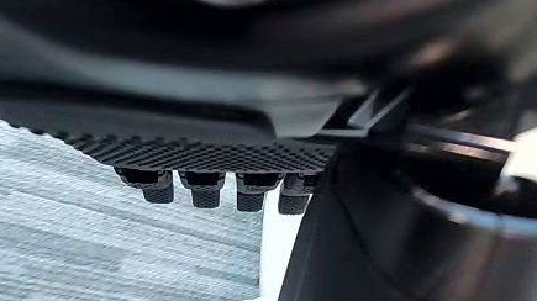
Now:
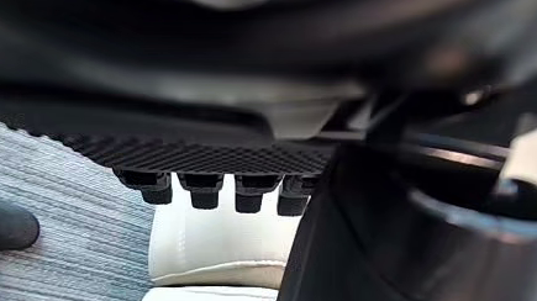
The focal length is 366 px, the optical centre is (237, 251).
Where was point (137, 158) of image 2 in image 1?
on the gripper
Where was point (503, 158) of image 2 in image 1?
on the gripper
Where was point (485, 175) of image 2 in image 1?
on the gripper
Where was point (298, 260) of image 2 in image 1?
on the gripper
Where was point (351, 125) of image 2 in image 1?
on the gripper
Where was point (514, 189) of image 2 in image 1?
on the gripper
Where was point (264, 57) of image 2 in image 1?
on the gripper
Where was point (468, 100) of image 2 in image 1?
moved
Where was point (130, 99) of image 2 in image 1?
on the gripper
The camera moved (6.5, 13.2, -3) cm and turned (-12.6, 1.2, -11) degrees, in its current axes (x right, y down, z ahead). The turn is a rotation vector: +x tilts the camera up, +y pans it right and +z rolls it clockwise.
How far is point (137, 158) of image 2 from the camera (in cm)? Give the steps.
In image 1: it moves with the camera, so can't triangulate
Depth by eye ~ 8.2 cm
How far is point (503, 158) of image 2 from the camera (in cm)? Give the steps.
In image 1: it moves with the camera, so can't triangulate
Depth by eye ~ 4.9 cm
